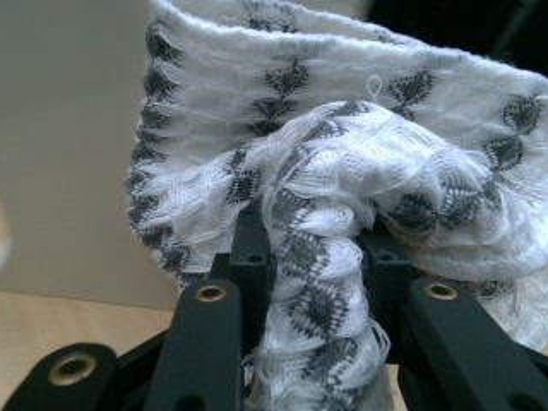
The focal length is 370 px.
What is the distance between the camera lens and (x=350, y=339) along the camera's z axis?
0.072 meters

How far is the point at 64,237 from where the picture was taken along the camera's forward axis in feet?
0.695

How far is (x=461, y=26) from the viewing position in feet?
5.568

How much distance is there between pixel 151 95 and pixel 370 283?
7.3 cm

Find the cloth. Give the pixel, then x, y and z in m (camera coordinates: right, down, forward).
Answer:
[389, 154], at (0.025, -0.011, 0.080)

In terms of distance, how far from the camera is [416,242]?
3.62 inches

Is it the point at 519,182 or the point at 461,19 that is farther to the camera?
the point at 461,19

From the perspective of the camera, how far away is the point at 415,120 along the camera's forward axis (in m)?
0.101

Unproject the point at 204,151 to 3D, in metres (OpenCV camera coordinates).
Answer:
(-0.020, -0.016, 0.110)

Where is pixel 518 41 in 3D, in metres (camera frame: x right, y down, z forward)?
(1.038, -0.696, 1.574)

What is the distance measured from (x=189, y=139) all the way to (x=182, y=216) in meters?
0.023

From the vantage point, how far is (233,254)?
0.079 m

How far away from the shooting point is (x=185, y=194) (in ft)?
0.340

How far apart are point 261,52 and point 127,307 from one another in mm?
153

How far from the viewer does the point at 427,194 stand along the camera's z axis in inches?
3.22

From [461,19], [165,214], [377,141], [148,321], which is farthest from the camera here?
[461,19]

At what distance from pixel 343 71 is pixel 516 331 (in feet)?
0.307

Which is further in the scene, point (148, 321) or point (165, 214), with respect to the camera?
point (148, 321)
